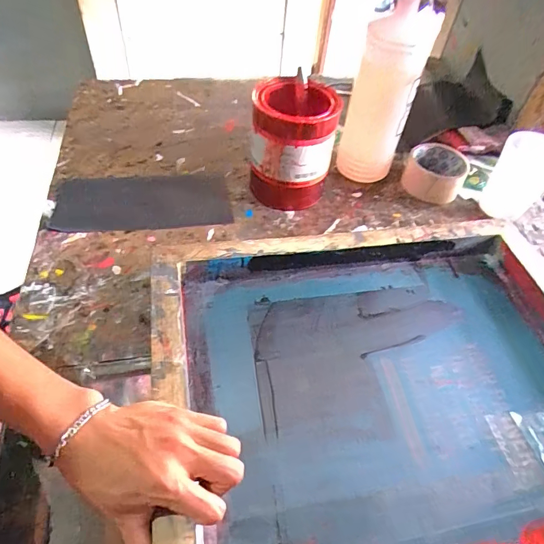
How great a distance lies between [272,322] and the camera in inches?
17.72

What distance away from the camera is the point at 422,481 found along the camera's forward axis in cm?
35.2

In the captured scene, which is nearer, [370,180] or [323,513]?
[323,513]

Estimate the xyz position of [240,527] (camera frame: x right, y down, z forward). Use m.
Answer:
(-0.024, 0.201, 0.320)

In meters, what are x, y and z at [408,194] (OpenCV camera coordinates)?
(0.205, -0.116, 0.610)

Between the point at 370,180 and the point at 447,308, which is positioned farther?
the point at 370,180

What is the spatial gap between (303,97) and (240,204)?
0.544ft

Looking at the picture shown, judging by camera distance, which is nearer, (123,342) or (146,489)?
(146,489)

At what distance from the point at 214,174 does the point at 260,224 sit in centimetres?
13.1

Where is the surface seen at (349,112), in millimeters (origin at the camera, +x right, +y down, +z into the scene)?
(115, -239, 607)

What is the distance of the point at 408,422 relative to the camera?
388 millimetres

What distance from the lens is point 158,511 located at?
0.29 m

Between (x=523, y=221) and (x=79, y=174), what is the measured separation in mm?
664

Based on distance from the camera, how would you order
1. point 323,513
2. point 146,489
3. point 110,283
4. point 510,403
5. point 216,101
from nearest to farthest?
point 146,489 → point 323,513 → point 510,403 → point 110,283 → point 216,101

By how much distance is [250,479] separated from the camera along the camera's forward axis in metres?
0.34

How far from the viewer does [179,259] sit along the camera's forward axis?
1.467ft

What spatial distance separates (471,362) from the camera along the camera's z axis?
429mm

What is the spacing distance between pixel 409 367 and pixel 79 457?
31.4 cm

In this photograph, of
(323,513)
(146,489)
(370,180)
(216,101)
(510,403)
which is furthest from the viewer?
(216,101)

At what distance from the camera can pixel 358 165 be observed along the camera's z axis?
621mm

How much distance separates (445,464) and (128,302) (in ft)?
1.17

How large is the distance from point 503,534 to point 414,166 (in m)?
0.46

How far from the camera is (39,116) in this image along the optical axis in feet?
6.06
